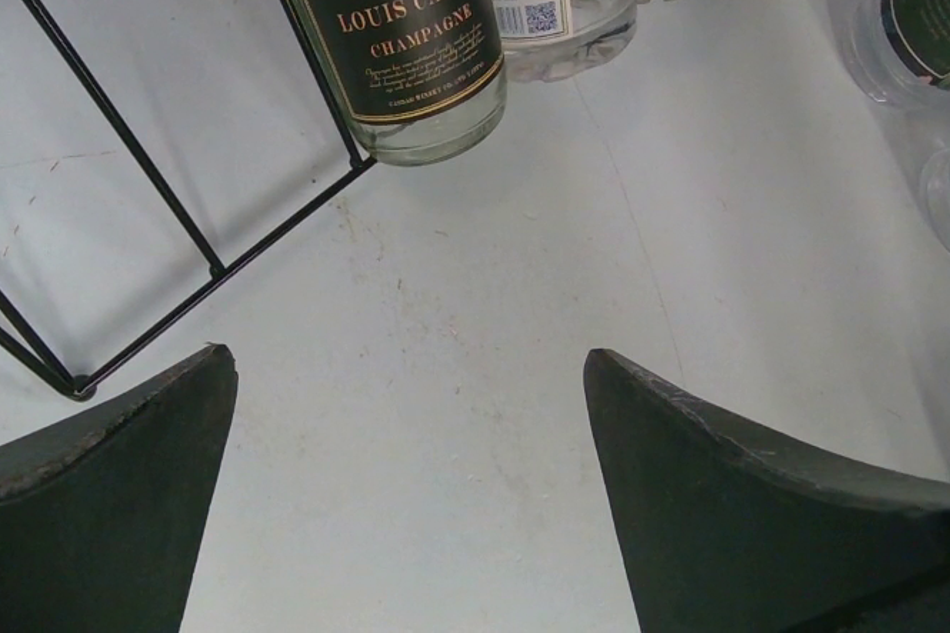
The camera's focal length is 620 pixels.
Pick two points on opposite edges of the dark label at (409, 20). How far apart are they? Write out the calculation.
Real span ≈ 7.2 cm
Edges: (322, 39), (491, 3)
Span in pixels = √((491 - 322)² + (39 - 3)²) = 173 px
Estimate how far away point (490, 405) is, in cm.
32.0
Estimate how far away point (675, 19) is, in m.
0.404
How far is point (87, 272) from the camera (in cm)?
28.5
